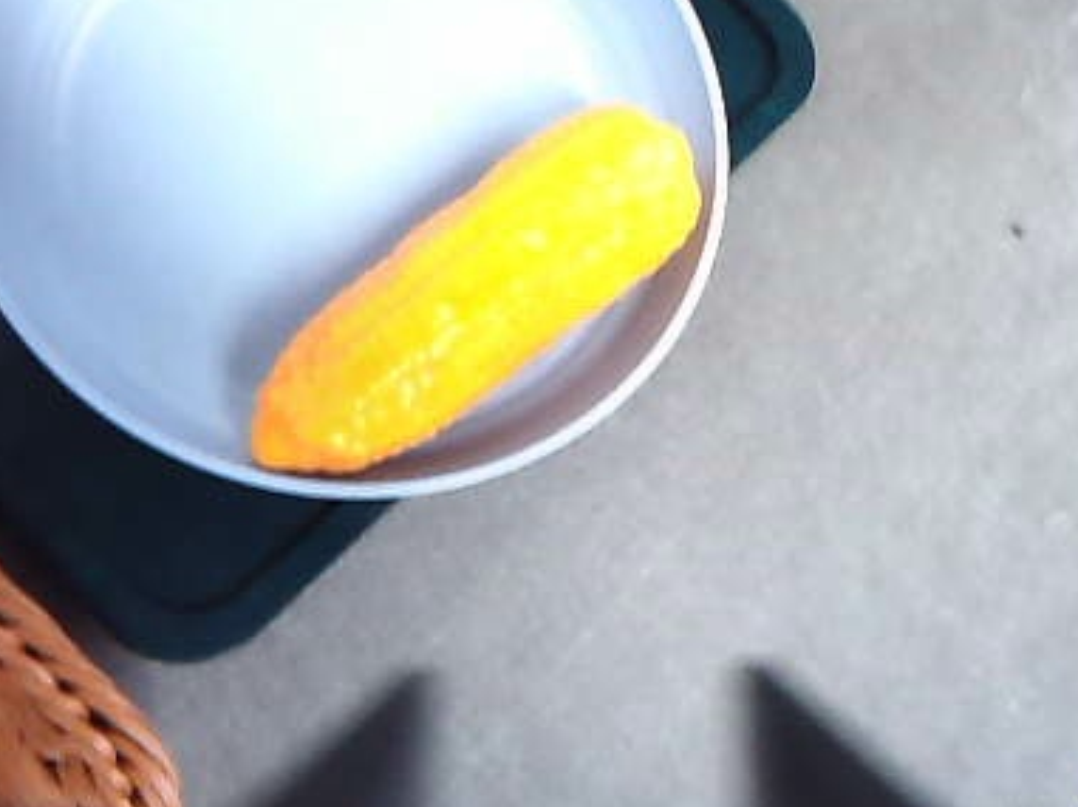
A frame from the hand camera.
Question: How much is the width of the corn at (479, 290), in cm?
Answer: 4.5 centimeters

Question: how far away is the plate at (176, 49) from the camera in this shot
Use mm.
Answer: 357 millimeters

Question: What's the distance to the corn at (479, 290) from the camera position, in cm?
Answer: 31.7 centimeters

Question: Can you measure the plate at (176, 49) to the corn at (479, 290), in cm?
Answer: 11.8 centimeters

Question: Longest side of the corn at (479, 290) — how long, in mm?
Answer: 137 millimeters

